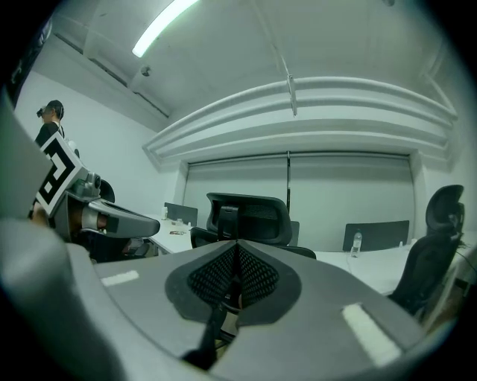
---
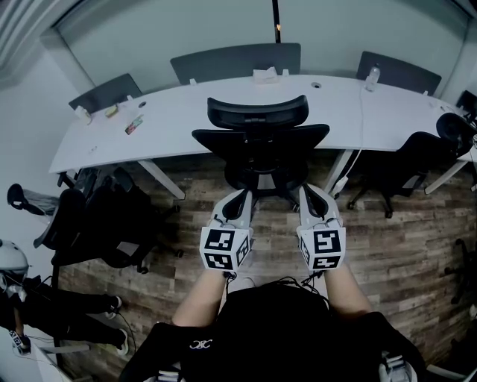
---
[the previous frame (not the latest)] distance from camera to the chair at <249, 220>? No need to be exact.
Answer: About 0.4 meters
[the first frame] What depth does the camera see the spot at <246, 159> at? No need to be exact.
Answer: About 1.5 meters
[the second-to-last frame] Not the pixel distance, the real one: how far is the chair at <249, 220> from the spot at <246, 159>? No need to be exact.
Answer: About 1.2 meters
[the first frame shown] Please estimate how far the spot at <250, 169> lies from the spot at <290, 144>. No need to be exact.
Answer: About 0.6 meters
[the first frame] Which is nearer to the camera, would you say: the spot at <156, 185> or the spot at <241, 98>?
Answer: The spot at <241, 98>
